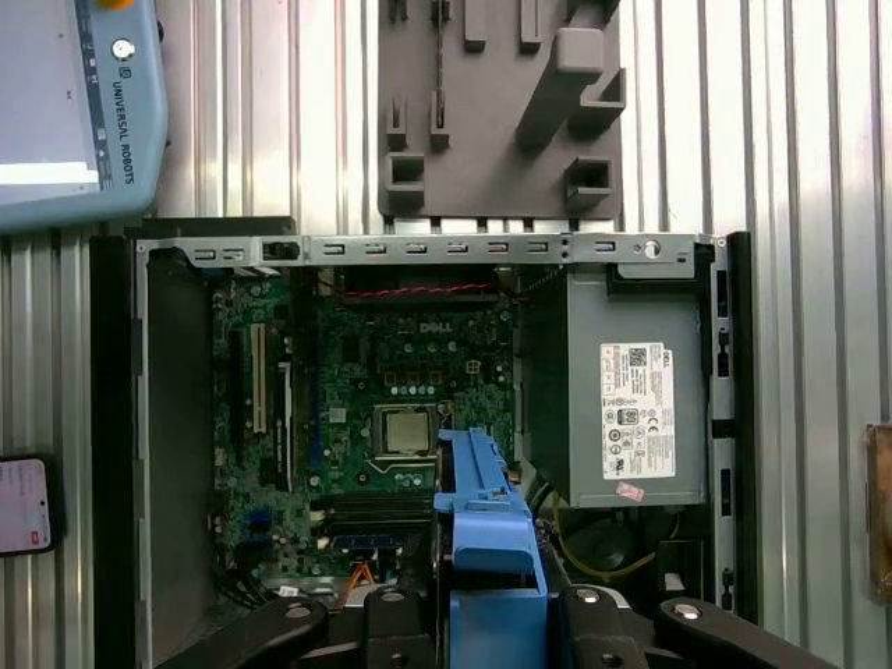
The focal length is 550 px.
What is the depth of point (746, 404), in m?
0.308
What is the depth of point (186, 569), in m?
0.369
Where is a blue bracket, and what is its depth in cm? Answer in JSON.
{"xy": [481, 530], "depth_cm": 13.2}
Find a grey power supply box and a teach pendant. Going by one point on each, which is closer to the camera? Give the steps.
Grey power supply box: at (634, 404), depth: about 31.6 cm
Teach pendant: at (70, 98), depth: about 42.2 cm
Compare the depths: 31.6 < 42.2
Closer: grey power supply box
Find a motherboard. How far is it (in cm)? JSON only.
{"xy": [397, 404], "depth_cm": 44.5}
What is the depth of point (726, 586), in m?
0.308
